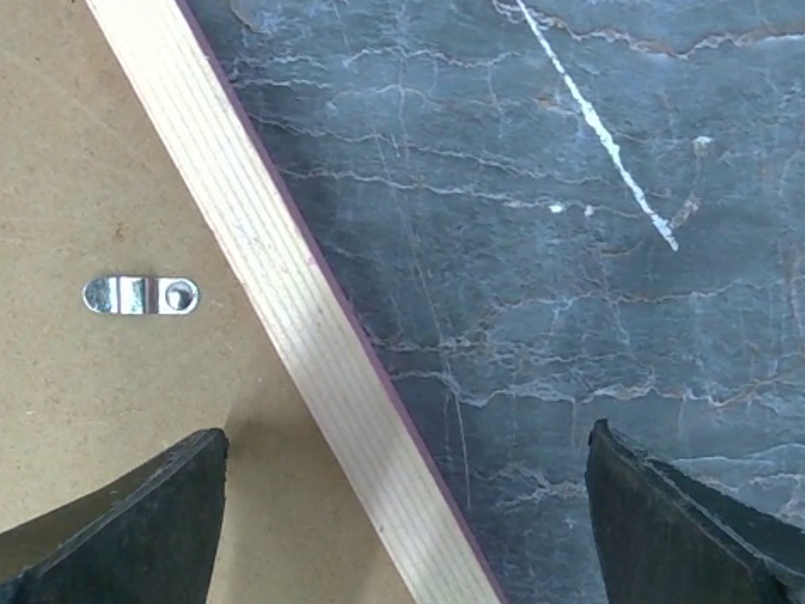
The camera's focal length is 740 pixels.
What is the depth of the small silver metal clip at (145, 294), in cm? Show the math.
Physical size ≈ 2.5 cm
Edge pixels: (84, 293), (198, 296)
Size in the image = √((198 - 84)² + (296 - 293)²) = 114 px
Depth = focal length × physical size / size in the image = 740 × 2.5 / 114 = 16.2 cm
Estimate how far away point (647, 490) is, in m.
0.11
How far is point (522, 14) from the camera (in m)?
0.16
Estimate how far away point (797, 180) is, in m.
0.16
